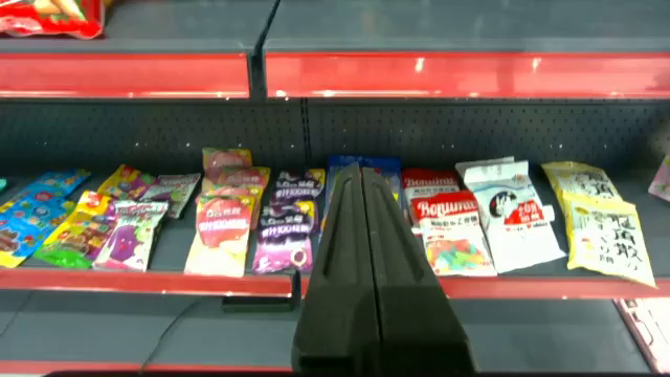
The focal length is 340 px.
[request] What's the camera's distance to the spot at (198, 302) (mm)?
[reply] 969
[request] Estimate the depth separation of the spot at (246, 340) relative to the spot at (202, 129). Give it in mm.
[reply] 146
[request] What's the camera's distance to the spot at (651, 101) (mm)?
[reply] 690
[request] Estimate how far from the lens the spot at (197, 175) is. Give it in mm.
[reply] 795
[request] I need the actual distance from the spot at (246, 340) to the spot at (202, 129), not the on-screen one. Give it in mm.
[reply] 554
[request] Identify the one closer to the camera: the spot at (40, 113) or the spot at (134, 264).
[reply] spot at (134, 264)
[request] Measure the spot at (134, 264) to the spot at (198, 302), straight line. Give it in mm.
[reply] 378
